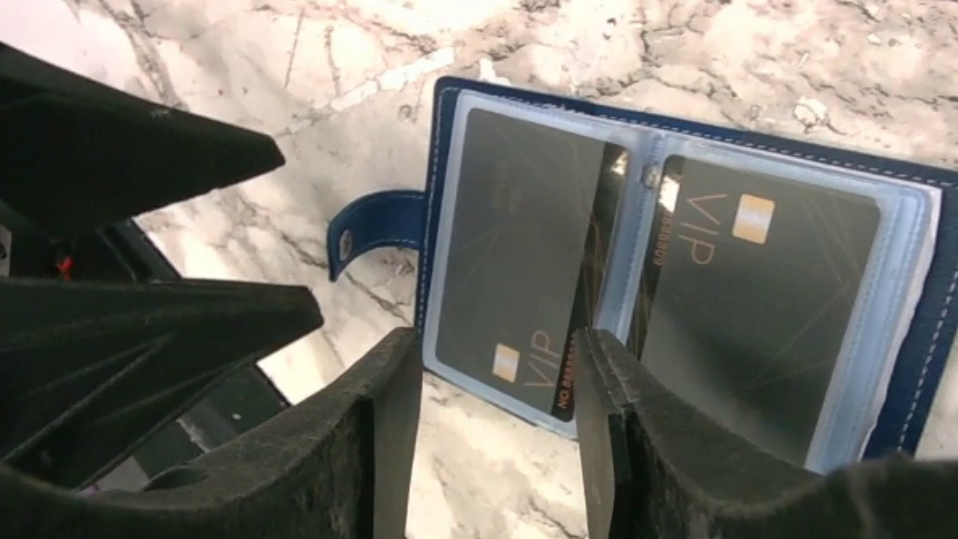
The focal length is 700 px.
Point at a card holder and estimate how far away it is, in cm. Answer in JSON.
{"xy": [923, 206], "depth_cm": 15.3}
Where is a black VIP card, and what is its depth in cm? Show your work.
Location: (761, 238)
Opposite edges: (642, 272), (845, 334)
Size in the image = √((845 - 642)² + (334 - 272)²) = 212 px
Physical size ≈ 5.2 cm
Depth = focal length × physical size / size in the image = 700 × 5.2 / 212 = 17.2 cm
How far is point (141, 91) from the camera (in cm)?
34.4
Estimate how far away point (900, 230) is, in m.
0.155
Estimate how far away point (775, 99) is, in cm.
17.6
